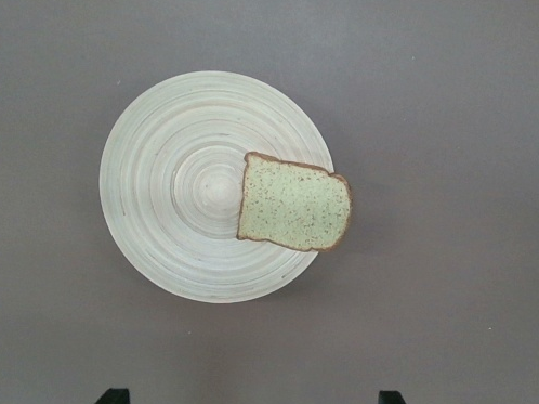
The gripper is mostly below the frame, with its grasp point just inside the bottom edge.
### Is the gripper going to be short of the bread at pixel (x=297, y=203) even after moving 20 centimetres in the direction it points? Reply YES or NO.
YES

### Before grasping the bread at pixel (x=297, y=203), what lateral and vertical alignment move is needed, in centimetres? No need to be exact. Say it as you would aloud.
right three centimetres, up eight centimetres

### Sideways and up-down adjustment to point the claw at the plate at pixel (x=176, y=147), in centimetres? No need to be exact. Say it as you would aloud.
left thirteen centimetres, up fifteen centimetres

